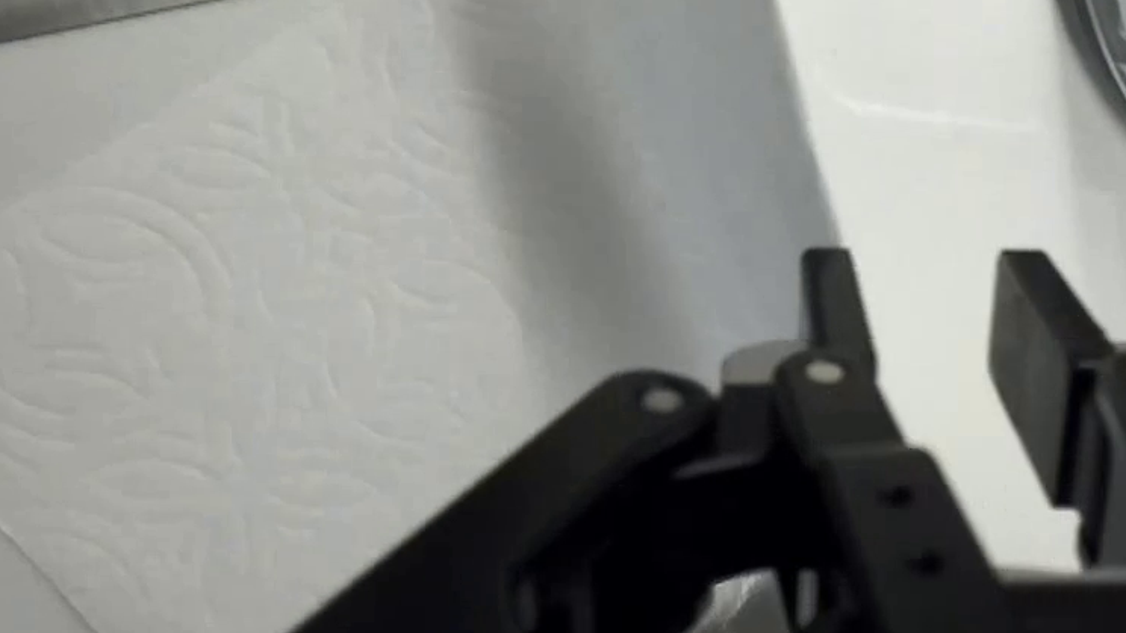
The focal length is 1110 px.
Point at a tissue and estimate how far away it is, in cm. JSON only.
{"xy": [477, 208], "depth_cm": 27.7}
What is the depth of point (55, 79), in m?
0.241
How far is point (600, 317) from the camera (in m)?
0.293
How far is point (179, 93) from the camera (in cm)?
25.0
